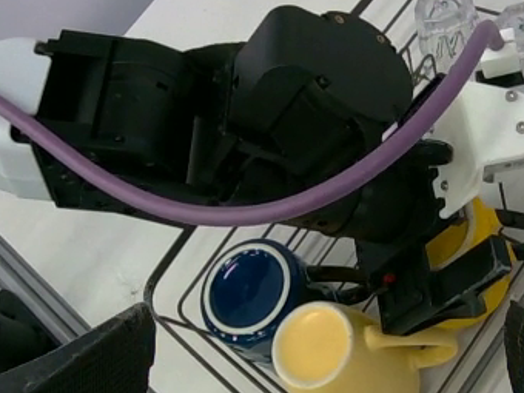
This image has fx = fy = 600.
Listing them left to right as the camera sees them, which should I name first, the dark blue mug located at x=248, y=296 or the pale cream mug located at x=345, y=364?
The dark blue mug
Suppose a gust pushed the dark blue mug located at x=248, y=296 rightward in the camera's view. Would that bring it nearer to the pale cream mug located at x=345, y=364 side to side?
Yes
